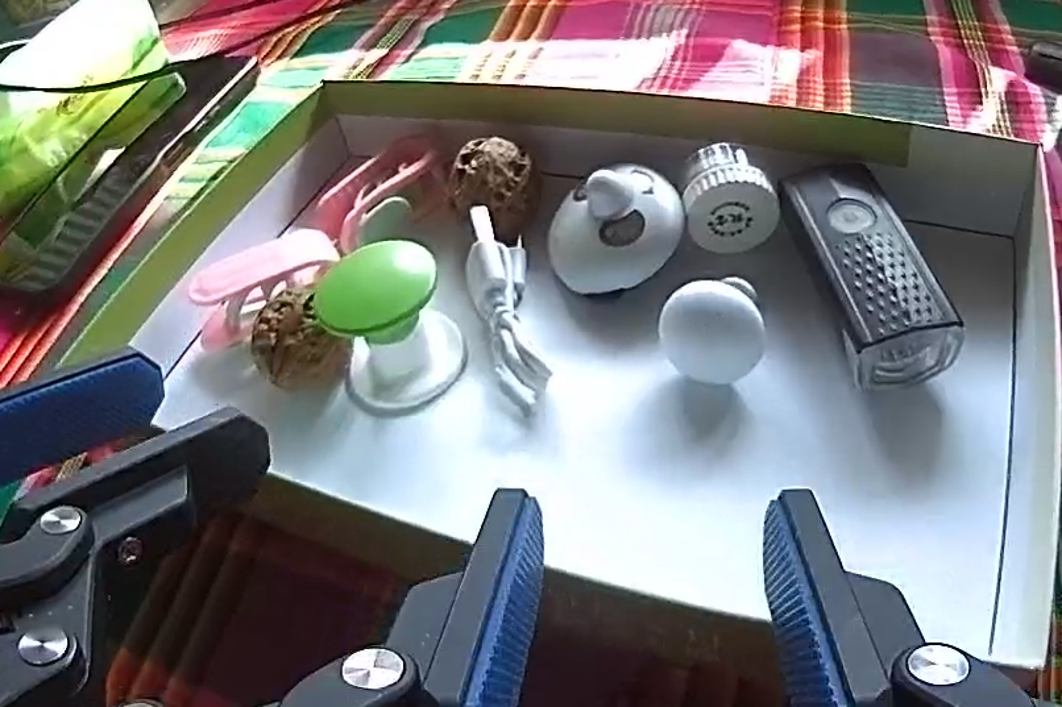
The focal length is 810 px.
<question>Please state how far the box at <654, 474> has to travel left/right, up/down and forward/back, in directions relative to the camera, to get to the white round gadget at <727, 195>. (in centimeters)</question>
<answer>2.0 cm to the right, then 6.8 cm up, then 3.0 cm forward</answer>
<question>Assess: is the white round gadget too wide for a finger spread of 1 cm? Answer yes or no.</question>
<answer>yes</answer>
